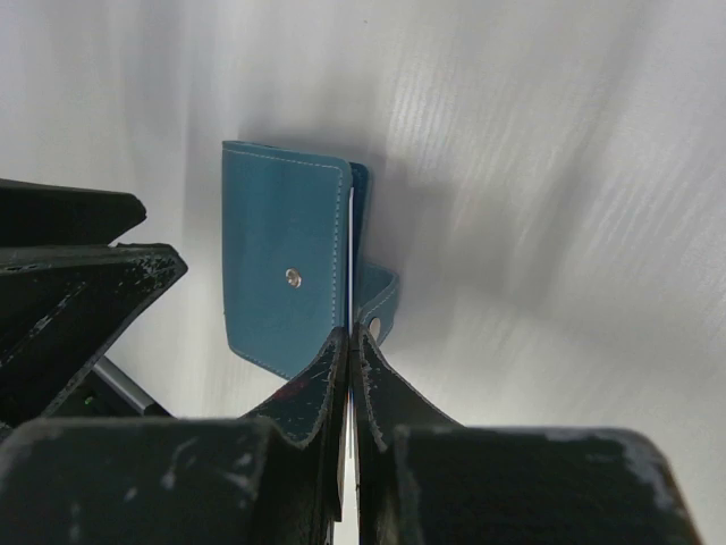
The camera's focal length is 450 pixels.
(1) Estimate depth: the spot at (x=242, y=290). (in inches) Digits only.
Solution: 8.1
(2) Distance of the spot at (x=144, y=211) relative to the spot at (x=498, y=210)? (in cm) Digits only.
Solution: 17.6
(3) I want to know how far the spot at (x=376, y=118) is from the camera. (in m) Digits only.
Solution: 0.173
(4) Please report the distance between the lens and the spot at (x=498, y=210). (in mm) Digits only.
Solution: 156
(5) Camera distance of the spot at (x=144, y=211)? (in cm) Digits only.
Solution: 22.8
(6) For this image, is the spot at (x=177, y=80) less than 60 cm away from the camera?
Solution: yep
